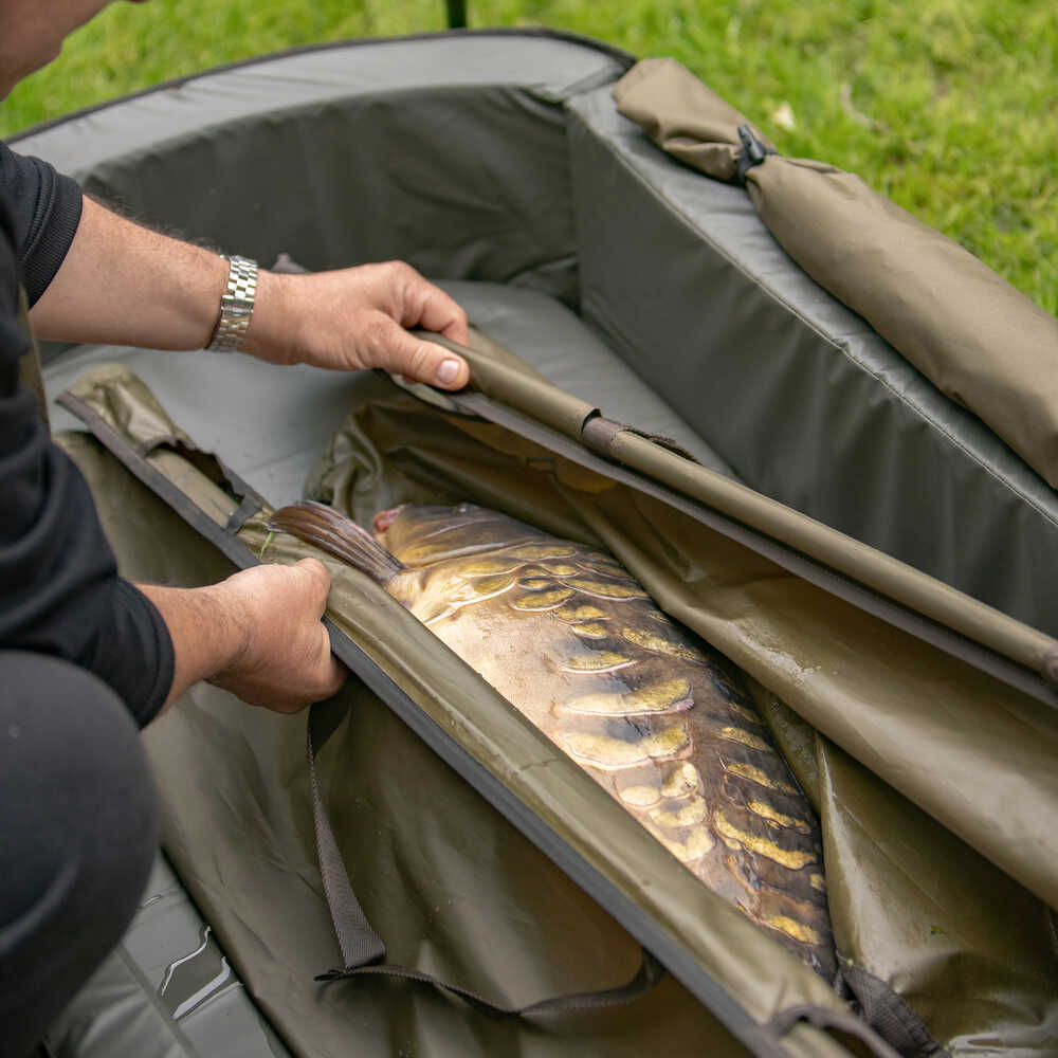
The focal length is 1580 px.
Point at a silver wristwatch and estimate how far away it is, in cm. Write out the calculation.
Location: (235, 305)
Edges: (224, 351), (247, 257)
Apparent span = sqrt((247 - 224)**2 + (351 - 257)**2) = 97 px
Physical span ~ 6.7 cm
Distance = focal length * physical span / apparent span = 1580 * 6.7 / 97 = 109.1 cm
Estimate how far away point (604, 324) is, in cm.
128.4
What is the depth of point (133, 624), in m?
0.81
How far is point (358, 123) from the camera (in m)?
1.27
